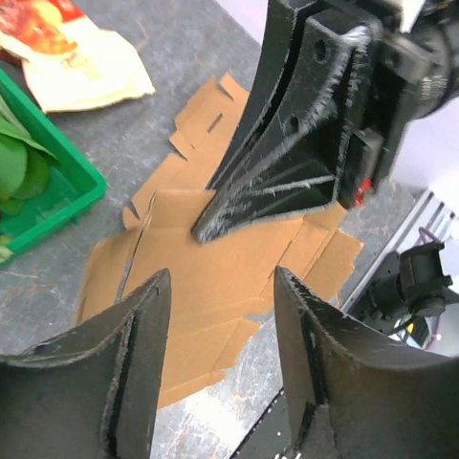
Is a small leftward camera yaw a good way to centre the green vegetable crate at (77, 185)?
yes
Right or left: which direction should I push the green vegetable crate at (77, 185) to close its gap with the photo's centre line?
right
